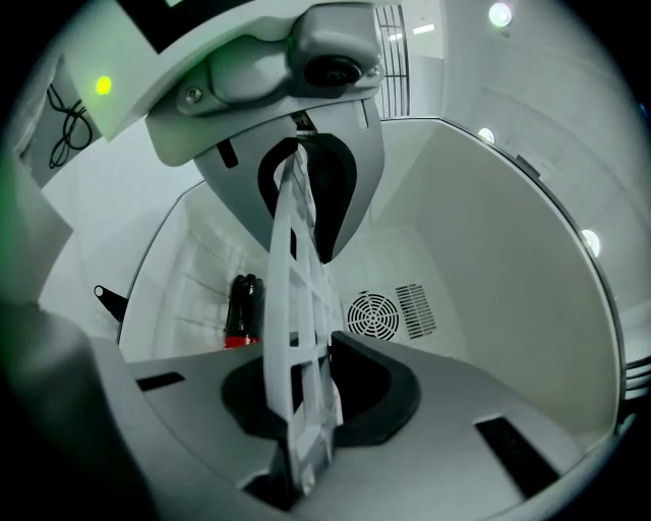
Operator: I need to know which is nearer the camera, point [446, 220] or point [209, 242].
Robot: point [446, 220]
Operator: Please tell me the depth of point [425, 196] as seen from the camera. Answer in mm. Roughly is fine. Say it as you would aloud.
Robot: two hundred twenty-nine millimetres
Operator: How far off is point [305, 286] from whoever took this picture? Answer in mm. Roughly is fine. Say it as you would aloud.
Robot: ninety-two millimetres
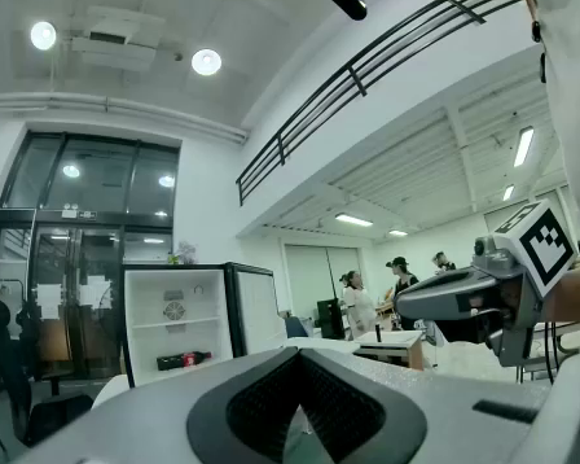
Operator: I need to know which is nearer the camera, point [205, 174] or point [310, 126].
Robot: point [310, 126]
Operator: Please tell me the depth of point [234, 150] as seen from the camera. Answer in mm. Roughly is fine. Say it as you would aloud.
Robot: four thousand five hundred twenty-seven millimetres
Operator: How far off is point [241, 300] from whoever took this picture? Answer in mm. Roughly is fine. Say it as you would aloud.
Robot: seven hundred sixty millimetres
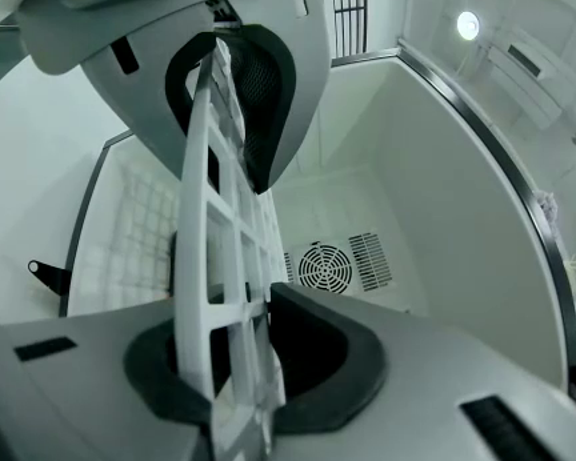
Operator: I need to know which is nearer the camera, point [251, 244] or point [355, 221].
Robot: point [251, 244]
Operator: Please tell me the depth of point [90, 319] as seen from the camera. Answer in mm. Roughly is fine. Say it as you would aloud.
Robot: forty-nine millimetres
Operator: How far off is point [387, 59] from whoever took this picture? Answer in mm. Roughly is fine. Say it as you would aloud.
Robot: one hundred seventy-eight millimetres
